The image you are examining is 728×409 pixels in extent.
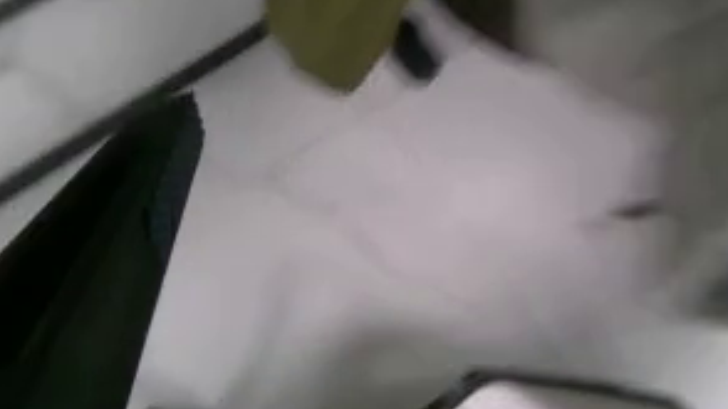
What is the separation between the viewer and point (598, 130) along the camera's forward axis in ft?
2.885

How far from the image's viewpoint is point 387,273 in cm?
78.3

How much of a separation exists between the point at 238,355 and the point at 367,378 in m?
0.118

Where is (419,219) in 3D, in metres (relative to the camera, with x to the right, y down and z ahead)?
(0.057, 0.014, 0.804)

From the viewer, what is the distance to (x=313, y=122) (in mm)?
799

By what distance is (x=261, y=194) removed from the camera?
0.771 metres

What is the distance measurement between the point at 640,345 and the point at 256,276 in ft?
1.312

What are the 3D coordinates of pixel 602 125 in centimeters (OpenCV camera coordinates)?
(26.8, -8.9, 87.8)

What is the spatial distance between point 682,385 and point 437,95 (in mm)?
398

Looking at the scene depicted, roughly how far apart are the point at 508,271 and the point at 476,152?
0.419 ft

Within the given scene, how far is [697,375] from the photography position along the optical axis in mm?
837

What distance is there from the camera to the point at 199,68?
78.4cm

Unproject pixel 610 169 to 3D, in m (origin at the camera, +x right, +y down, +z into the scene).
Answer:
(0.274, -0.039, 0.872)

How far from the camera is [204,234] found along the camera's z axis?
75.1cm

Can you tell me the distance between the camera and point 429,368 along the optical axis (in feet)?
2.528

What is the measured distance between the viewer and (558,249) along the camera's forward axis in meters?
0.833

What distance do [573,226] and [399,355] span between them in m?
0.234

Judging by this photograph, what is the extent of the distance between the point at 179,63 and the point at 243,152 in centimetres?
10.6
